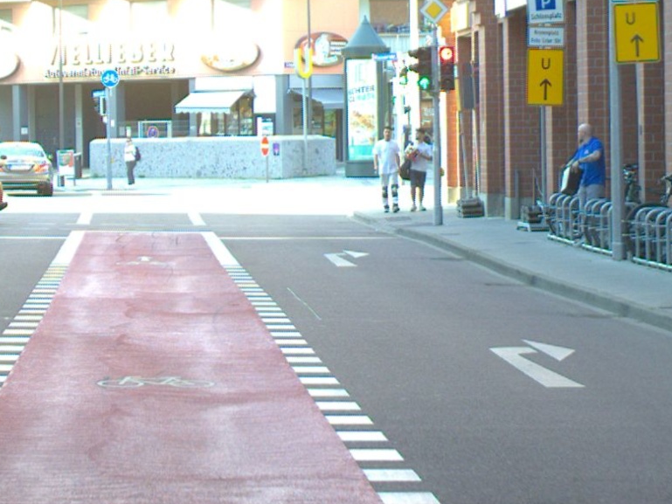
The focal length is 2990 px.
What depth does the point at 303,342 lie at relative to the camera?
77.9 feet

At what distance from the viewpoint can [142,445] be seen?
51.7 feet

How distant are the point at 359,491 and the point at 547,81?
4070cm

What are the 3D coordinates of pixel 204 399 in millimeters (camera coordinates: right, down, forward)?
(-812, 910, 18565)

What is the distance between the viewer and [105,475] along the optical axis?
565 inches

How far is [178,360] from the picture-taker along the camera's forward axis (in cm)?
2172

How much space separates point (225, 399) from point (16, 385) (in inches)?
61.1

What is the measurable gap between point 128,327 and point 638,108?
2058 cm

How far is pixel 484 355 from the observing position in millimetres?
22315

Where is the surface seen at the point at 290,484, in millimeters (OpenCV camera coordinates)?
(-213, 1077, 14002)

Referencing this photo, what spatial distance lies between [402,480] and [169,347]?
8.87m

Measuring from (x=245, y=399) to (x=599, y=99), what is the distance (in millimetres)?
30253

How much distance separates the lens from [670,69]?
41.1 m

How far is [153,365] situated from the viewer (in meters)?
21.1

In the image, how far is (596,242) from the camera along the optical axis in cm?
3994

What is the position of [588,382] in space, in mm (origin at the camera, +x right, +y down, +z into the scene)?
(1672, 857, 19883)

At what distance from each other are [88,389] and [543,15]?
35.4m

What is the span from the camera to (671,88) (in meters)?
41.1
